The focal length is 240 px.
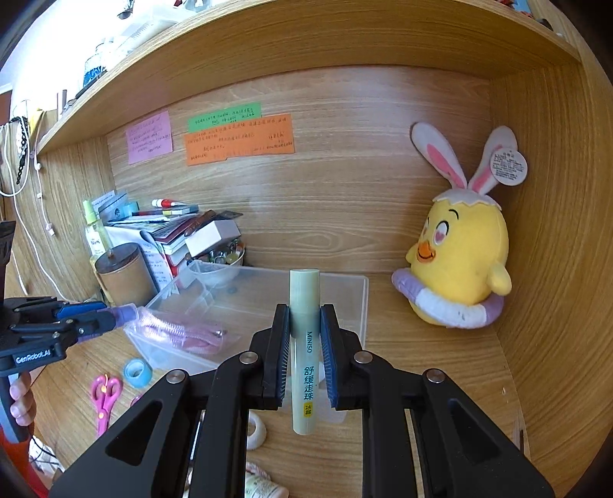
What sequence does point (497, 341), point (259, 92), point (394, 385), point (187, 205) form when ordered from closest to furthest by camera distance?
point (394, 385) < point (497, 341) < point (259, 92) < point (187, 205)

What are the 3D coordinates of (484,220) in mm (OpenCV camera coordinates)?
(200, -37, 203)

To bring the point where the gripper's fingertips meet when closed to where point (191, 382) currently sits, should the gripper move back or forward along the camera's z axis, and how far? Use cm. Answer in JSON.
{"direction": "back", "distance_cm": 6.3}

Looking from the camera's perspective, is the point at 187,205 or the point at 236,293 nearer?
the point at 236,293

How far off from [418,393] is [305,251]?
0.369 m

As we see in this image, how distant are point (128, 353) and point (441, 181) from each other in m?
0.552

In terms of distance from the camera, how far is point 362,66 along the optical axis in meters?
0.255

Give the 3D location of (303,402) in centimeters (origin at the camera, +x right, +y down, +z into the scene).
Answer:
(0.1, 8.3, 11.5)

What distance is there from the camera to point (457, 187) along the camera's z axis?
268mm

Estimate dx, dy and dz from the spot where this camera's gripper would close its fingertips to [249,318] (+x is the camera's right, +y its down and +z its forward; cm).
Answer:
(-7.8, 5.8, 20.6)

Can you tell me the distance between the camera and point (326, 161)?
342mm

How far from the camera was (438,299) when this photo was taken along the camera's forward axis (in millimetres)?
223

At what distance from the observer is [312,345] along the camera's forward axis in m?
0.113

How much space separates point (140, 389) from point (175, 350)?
120 mm

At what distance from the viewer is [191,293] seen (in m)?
0.332

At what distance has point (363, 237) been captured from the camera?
0.389 metres

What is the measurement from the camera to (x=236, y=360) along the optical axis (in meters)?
0.075

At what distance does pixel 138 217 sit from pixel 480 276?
531 mm

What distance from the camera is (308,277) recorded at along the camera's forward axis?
11.6 cm

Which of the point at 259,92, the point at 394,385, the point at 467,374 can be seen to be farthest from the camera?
the point at 259,92

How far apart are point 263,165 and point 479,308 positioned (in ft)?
1.207

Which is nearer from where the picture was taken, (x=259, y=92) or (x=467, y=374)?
(x=467, y=374)

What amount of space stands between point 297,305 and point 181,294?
10.31 inches

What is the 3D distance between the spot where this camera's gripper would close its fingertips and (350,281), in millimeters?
167

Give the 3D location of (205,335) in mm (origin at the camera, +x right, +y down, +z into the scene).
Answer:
(-106, 89, 234)

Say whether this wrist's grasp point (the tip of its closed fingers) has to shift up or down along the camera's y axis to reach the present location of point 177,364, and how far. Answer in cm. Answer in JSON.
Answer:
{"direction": "down", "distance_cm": 8.2}

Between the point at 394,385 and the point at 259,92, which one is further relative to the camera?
the point at 259,92
